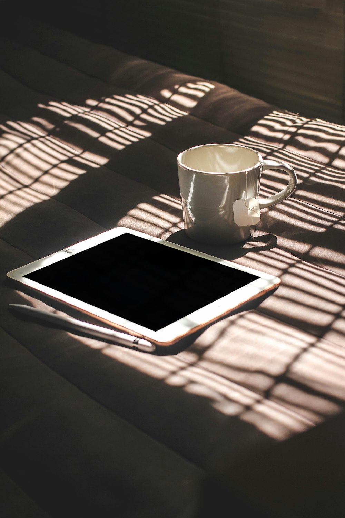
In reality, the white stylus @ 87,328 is 0.9 cm wide.
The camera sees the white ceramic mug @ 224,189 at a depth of 96.4 cm.
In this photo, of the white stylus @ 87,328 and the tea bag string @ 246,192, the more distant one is the tea bag string.
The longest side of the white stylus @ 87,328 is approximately 15.3 cm.
